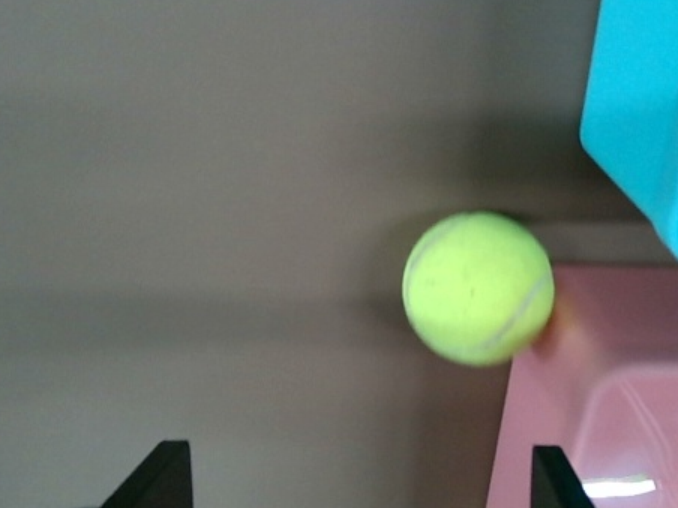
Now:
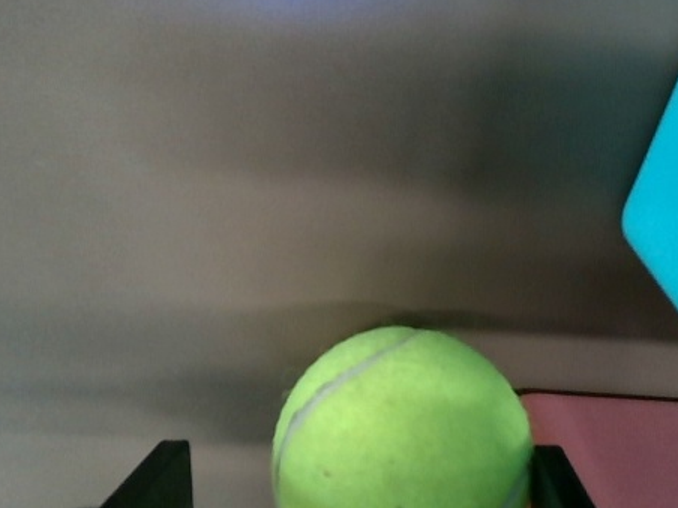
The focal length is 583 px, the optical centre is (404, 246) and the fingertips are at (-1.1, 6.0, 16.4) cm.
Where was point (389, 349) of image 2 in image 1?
[458, 222]
